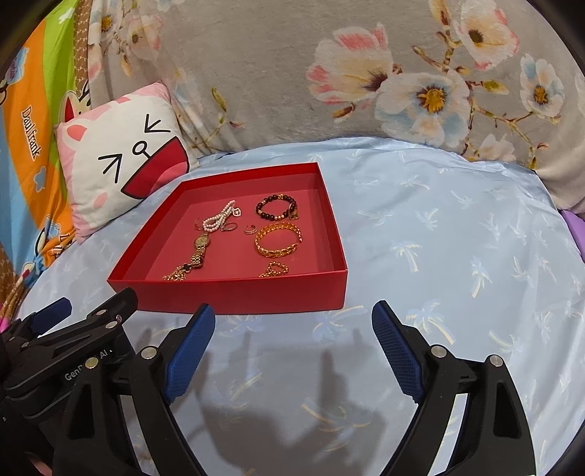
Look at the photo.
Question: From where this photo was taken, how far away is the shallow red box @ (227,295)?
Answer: 179 mm, roughly.

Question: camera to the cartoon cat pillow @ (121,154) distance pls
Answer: Estimated at 362 mm.

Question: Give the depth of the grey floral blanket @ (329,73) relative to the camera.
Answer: The camera is 354 mm from the grey floral blanket @ (329,73).

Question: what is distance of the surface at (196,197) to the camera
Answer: Around 379 mm.

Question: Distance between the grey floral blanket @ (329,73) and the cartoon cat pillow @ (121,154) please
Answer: The distance is about 475 mm.

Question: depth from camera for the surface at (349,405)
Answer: Roughly 129 mm from the viewpoint.

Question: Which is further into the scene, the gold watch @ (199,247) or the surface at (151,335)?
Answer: Looks like the gold watch @ (199,247).

